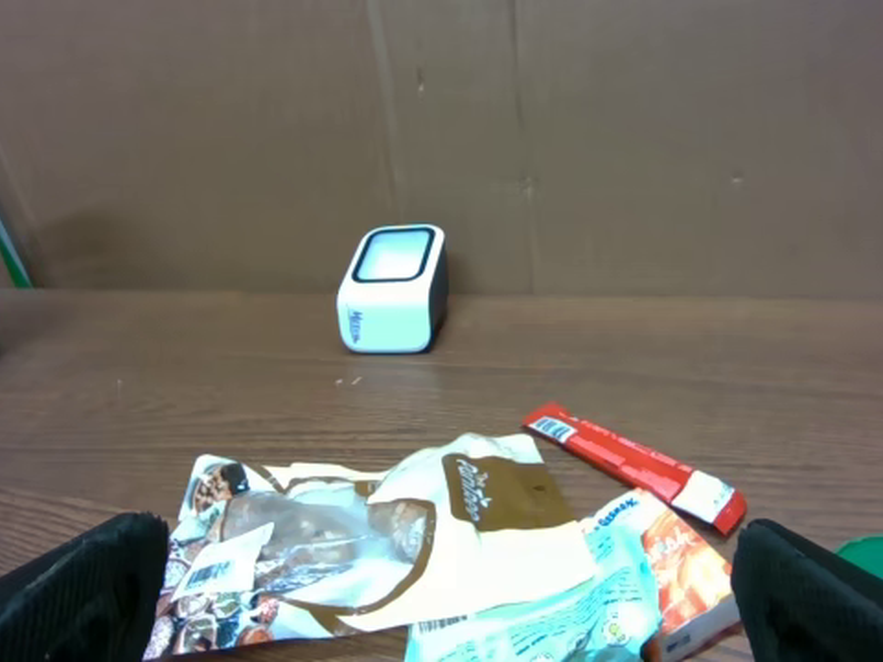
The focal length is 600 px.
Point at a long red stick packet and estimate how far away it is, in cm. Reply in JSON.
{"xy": [683, 486], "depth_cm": 34.3}
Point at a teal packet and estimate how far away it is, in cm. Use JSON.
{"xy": [593, 624], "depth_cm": 24.0}
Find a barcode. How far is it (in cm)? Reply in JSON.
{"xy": [549, 425], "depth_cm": 42.2}
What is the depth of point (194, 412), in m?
0.518
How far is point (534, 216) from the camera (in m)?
0.630
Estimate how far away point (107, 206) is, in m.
0.848
